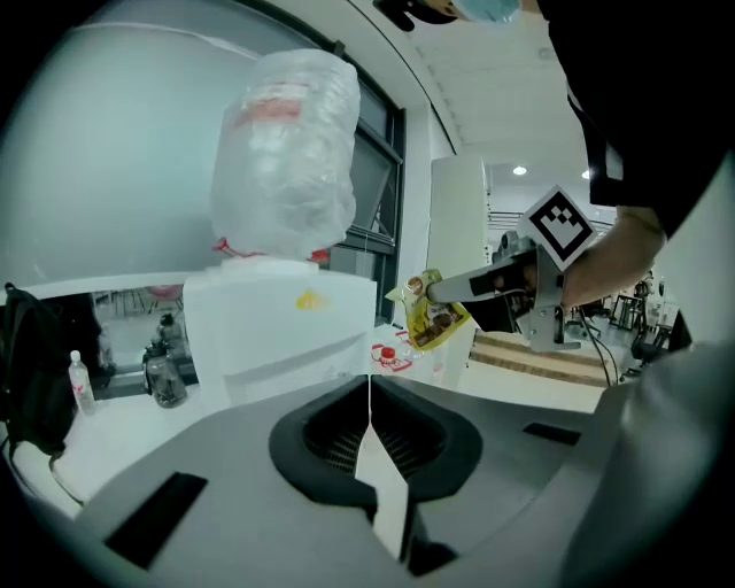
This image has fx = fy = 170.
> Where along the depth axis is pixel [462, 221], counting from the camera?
From the viewpoint of this photo, pixel [462, 221] is 1.22m away.
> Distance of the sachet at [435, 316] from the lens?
From where the picture was taken, the sachet at [435, 316] is about 0.19m away.
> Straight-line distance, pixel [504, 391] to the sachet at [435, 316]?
The sachet at [435, 316] lies at a distance from pixel [504, 391] of about 1.91m.
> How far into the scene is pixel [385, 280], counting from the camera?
Relative to the camera, pixel [385, 280] sits at a depth of 1.64m.
